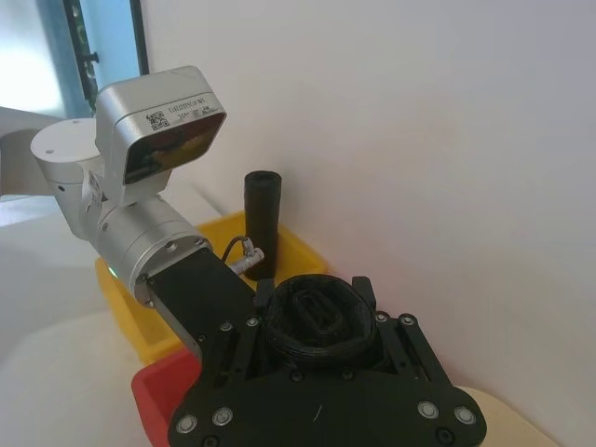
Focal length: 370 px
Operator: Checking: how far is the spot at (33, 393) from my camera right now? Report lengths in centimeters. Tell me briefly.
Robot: The spot at (33, 393) has a depth from the camera of 37.7 centimeters.
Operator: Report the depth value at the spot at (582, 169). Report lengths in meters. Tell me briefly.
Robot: The spot at (582, 169) appears at a camera distance of 0.231 meters.
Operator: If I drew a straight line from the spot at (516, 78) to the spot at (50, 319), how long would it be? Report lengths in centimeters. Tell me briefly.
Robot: The spot at (516, 78) and the spot at (50, 319) sit about 55.1 centimeters from each other.
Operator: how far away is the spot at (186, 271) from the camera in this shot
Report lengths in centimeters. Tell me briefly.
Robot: The depth of the spot at (186, 271) is 22.0 centimeters.
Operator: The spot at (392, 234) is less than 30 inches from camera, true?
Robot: Yep.
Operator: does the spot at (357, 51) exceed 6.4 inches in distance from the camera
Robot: Yep.
